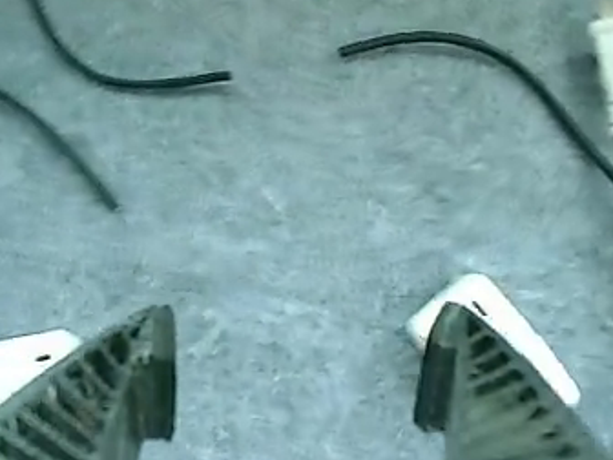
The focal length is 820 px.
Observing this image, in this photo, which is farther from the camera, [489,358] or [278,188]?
[278,188]

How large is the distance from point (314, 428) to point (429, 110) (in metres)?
0.121

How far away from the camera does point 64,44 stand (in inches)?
12.58

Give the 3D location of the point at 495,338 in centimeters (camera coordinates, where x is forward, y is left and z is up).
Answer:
(12.1, -2.7, -1.5)

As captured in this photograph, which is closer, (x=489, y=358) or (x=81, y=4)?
(x=489, y=358)

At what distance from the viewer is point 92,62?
12.50 inches

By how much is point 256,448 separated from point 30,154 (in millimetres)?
138

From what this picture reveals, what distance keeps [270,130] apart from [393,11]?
0.066 m

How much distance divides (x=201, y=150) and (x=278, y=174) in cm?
3.1

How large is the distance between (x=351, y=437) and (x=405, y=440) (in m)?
0.018

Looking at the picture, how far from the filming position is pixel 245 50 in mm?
315

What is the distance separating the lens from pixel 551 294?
0.290 metres

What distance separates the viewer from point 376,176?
0.989 feet

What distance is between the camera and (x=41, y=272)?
0.299 meters

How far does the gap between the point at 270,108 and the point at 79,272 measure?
0.094 meters

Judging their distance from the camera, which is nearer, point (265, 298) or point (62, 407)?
point (62, 407)

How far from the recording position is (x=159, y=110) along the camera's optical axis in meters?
0.311

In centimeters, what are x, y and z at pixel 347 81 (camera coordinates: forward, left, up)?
(31.0, -1.6, 5.6)

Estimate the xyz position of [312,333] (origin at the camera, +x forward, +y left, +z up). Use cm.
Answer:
(29.0, -0.2, -3.6)

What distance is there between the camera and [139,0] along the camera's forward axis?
0.322 m

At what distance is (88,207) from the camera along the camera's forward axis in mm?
303
